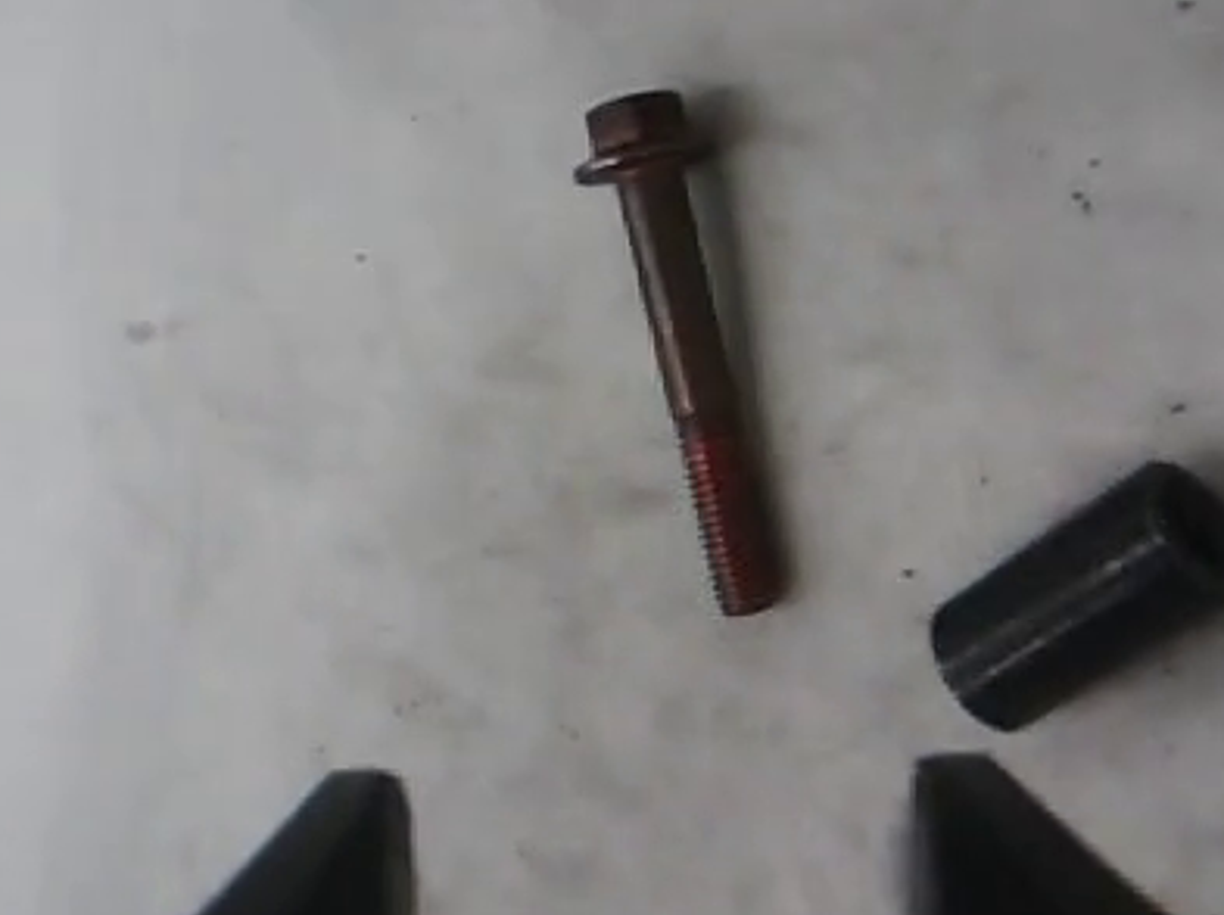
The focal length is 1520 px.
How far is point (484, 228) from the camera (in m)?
0.249
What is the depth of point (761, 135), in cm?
21.1
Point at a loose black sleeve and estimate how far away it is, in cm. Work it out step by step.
Location: (1088, 595)
Endpoints: (1050, 531), (1127, 662)
Size in the image = √((1127 − 1050)² + (662 − 531)²) = 152 px
Actual size ≈ 1.7 cm
Depth = focal length × actual size ÷ size in the image = 1520 × 1.7 ÷ 152 = 17.0 cm
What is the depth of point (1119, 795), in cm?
18.4
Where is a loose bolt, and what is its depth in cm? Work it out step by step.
Location: (680, 353)
Endpoints: (630, 98), (719, 607)
Size in the image = √((719 − 630)² + (607 − 98)²) = 517 px
Actual size ≈ 7.2 cm
Depth = focal length × actual size ÷ size in the image = 1520 × 7.2 ÷ 517 = 21.2 cm
